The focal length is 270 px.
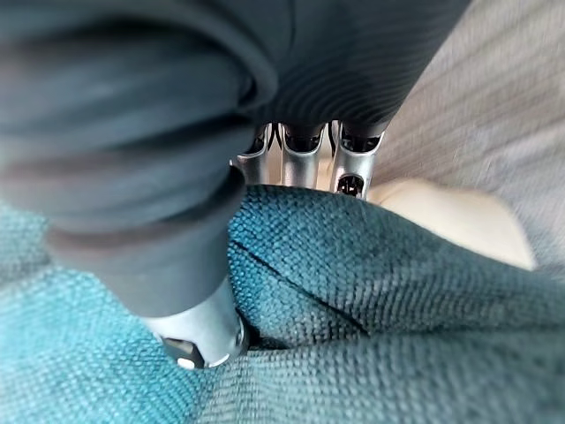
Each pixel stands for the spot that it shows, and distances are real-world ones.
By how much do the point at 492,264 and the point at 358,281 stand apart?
3.0 cm

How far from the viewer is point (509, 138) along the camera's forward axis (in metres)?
0.396

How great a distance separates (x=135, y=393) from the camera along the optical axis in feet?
0.239

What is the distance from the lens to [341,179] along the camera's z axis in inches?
5.33

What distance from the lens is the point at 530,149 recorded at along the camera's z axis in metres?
0.383

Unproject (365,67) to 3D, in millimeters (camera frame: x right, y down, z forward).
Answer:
(22, -39, 66)

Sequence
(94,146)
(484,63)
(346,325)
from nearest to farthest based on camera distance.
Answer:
1. (94,146)
2. (346,325)
3. (484,63)

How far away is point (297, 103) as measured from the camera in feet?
0.245

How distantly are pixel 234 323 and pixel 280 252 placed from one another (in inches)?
0.92

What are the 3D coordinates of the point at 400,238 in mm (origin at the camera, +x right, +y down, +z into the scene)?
(33, 4, 70)

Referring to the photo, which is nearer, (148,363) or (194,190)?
(194,190)

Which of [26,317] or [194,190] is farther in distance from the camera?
[26,317]

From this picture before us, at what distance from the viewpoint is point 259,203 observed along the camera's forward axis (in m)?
0.084

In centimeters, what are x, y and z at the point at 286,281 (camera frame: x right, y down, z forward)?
(0.3, 1.6, 7.3)

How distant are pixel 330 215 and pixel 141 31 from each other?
59mm

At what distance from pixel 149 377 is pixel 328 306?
54mm

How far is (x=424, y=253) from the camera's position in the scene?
0.219 ft

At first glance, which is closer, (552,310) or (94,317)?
(552,310)

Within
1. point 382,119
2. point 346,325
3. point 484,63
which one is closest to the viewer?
point 346,325

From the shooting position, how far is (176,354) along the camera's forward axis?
0.069 metres

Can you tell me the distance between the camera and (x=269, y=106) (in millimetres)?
73
